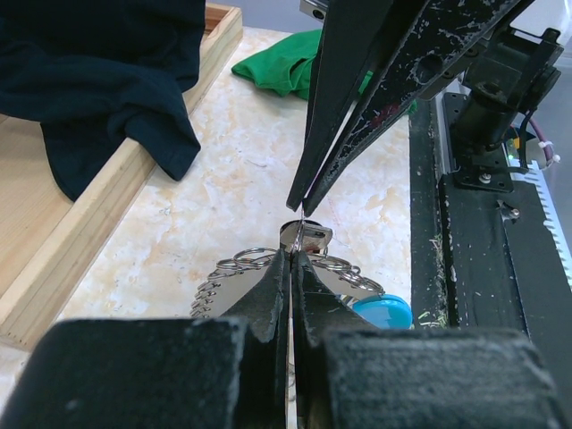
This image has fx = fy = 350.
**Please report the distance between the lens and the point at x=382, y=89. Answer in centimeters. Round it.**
About 12 cm

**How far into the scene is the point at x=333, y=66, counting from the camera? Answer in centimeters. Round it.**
About 12 cm

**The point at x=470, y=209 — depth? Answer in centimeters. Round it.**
About 40 cm

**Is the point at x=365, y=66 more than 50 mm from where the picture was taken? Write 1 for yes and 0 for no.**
1

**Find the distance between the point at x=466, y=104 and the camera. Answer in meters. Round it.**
About 0.45 m

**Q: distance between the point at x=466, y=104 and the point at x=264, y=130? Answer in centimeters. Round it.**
About 26 cm

